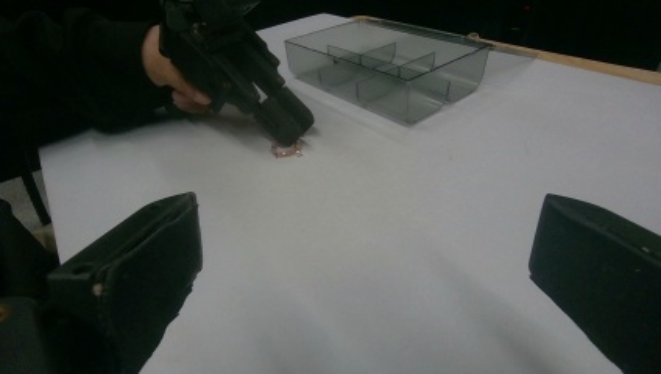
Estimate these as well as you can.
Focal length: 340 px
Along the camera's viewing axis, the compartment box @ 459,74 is 31.2 cm out.
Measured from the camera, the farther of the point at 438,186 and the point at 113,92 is the point at 113,92.
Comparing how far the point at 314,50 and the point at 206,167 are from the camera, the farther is the point at 314,50.
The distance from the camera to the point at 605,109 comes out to 30.1 cm.
